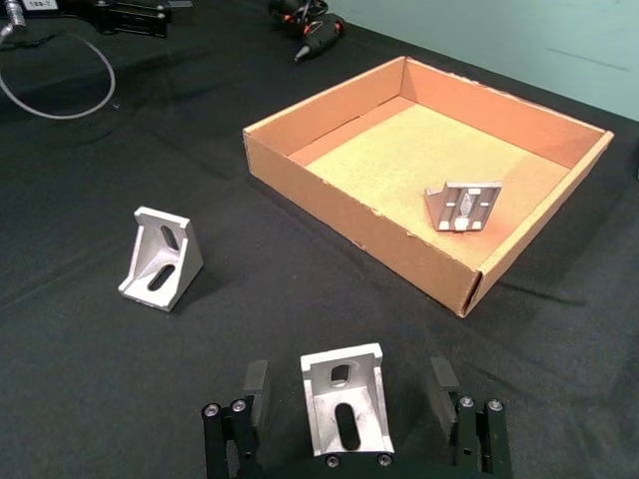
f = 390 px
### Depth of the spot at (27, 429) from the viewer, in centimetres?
The depth is 18.4 centimetres.

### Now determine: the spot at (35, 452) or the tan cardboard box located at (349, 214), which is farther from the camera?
The tan cardboard box located at (349, 214), I'd say.

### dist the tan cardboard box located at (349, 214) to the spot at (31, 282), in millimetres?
Somewhere around 204 millimetres.

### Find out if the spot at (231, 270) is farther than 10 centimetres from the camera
Yes.

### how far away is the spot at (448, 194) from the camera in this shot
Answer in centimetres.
24.9 centimetres.

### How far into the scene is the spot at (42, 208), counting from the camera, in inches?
Approximately 11.5 inches.

